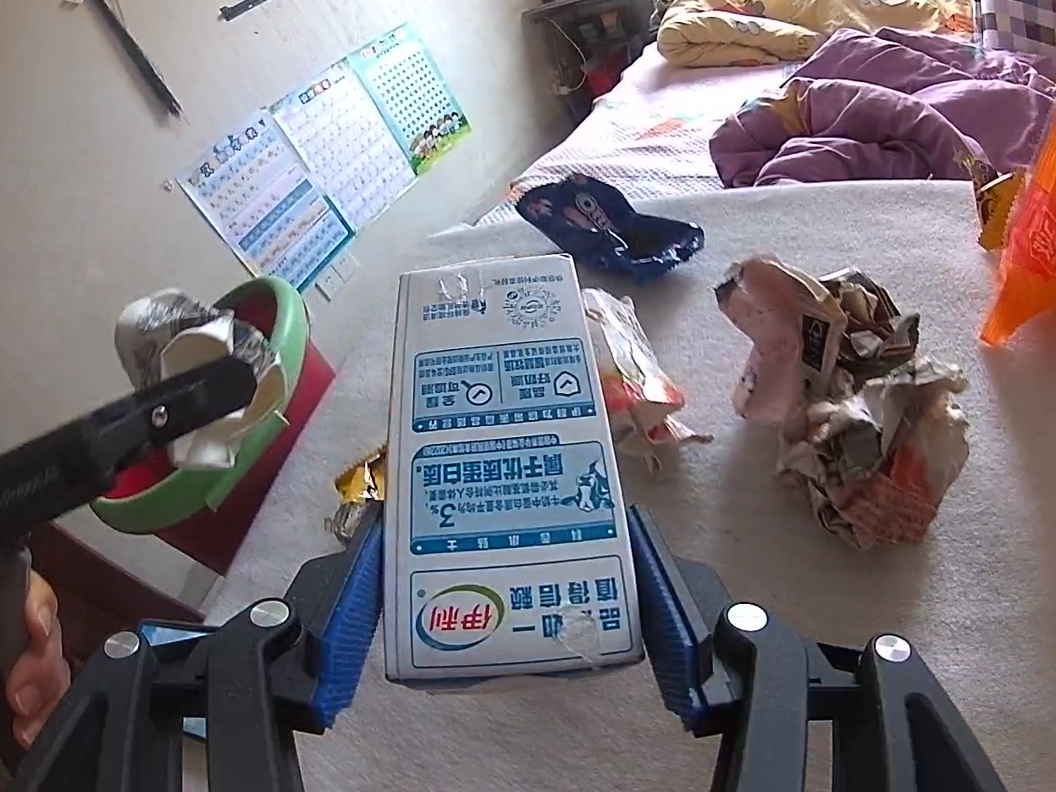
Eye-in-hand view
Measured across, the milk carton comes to 4.8 centimeters.
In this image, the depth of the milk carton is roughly 10.9 centimeters.
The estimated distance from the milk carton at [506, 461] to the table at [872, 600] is 13.8 centimeters.
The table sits 13.3 centimeters from the camera.
